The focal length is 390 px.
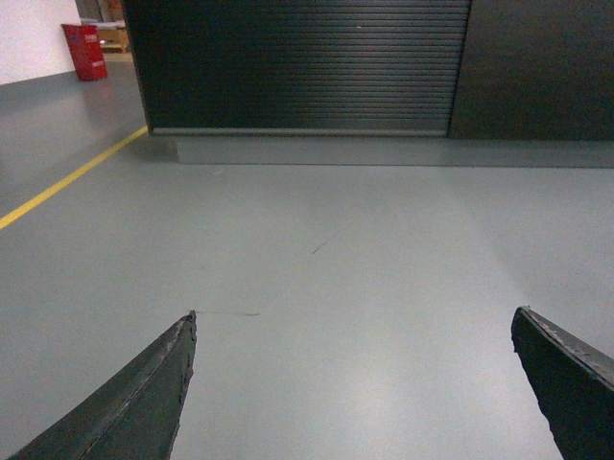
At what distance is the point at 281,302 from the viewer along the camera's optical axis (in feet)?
3.289

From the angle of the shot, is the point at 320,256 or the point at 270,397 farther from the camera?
the point at 320,256

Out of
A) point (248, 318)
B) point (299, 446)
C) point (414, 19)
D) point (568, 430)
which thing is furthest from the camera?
point (414, 19)

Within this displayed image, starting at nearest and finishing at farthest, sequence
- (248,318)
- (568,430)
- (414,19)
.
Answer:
(568,430)
(248,318)
(414,19)

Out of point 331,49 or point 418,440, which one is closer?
point 418,440

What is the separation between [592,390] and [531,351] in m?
0.016

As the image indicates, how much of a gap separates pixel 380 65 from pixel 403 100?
167mm

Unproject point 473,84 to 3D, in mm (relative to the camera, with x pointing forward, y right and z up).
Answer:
(1526, 634, 611)

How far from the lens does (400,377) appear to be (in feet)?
2.615

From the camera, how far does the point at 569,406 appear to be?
77mm

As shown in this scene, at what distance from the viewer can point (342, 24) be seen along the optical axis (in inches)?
56.50

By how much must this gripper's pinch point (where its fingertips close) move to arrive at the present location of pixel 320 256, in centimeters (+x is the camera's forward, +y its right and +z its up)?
(108.6, 1.2, -3.4)

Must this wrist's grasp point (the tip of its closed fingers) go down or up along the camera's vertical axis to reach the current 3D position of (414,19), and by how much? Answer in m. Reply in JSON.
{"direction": "up", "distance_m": 0.838}

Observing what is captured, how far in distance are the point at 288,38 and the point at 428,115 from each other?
2.100ft

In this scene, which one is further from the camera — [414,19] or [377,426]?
[414,19]

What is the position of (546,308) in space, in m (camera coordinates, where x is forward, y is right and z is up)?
(0.969, 0.587, -0.178)

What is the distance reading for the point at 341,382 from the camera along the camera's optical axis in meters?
0.785

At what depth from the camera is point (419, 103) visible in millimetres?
1572

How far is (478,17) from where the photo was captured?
140.3 centimetres

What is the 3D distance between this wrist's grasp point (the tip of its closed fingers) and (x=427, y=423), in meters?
0.713

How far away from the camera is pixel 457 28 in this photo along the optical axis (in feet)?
4.702

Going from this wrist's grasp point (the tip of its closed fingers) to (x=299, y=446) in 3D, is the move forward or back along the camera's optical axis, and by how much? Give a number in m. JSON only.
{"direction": "forward", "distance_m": 0.568}

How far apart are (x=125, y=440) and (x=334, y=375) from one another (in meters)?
0.776

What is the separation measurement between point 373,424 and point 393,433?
0.127ft

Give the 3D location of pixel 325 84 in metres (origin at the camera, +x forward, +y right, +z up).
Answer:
(1.546, 0.047, 0.617)

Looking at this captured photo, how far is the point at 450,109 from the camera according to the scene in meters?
1.579

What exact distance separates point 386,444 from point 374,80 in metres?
1.321
